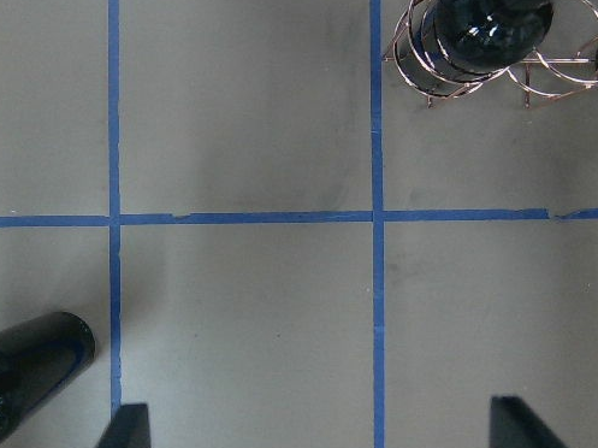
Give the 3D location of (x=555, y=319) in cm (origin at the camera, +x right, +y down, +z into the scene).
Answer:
(23.4, 8.7, 51.9)

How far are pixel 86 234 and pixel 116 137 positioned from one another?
95mm

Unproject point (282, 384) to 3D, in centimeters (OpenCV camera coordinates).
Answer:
(-1.6, 14.9, 52.3)

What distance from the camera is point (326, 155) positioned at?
0.51 m

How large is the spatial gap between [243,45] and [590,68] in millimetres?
315

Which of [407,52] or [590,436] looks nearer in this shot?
[407,52]

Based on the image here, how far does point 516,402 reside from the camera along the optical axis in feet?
0.47

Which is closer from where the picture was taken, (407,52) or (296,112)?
(407,52)

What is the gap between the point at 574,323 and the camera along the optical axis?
519 mm

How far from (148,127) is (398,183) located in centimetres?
23.8

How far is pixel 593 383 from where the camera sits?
0.52 m

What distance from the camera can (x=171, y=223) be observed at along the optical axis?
1.695 feet

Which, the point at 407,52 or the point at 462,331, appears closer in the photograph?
the point at 407,52

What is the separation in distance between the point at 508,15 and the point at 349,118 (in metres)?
0.20

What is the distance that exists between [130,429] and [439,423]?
450 mm

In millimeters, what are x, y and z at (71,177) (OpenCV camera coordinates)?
(-214, -44, 515)

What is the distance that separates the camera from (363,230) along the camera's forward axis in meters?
0.52

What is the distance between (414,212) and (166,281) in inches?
9.40

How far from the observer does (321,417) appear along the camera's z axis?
524 millimetres

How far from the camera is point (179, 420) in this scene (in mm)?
525

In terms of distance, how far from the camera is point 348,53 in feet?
1.67
